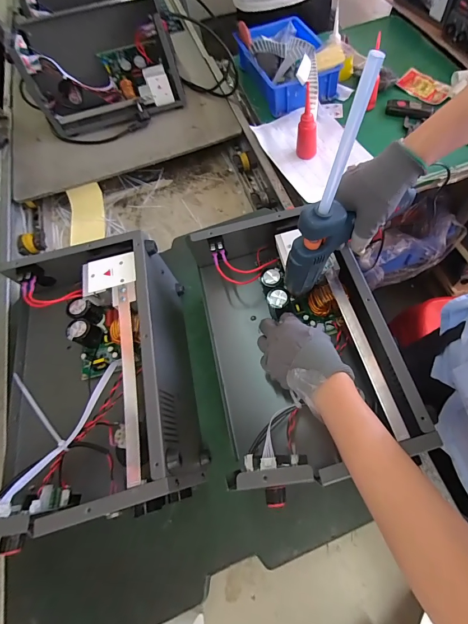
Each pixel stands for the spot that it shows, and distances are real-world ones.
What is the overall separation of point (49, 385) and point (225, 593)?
417 mm

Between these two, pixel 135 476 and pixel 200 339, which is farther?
pixel 200 339

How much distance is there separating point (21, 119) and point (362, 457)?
1.24 metres

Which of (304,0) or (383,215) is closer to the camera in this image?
(383,215)

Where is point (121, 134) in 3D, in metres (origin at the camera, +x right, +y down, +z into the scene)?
(-0.311, -0.510, 0.912)

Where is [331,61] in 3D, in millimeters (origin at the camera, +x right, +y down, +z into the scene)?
(251, -644, 736)

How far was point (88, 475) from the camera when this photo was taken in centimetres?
49.9

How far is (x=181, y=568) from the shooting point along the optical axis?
491 mm

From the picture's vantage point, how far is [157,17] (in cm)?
72.0

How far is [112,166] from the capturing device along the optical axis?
0.87m

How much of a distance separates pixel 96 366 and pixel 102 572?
276mm

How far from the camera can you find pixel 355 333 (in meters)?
0.39

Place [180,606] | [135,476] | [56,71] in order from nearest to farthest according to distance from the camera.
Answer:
1. [135,476]
2. [180,606]
3. [56,71]

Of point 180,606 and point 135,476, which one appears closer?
point 135,476

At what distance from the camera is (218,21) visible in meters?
1.40

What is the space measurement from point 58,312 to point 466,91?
624 mm

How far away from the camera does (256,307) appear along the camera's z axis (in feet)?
1.88

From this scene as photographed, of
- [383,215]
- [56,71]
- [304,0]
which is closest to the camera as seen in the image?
[383,215]

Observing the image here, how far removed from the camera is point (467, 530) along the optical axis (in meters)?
0.25

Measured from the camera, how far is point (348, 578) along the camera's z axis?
0.52 meters

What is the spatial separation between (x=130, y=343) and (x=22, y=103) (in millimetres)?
985

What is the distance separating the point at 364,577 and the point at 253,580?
172mm

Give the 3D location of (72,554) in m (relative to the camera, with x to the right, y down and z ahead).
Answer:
(-0.212, 0.324, 0.506)
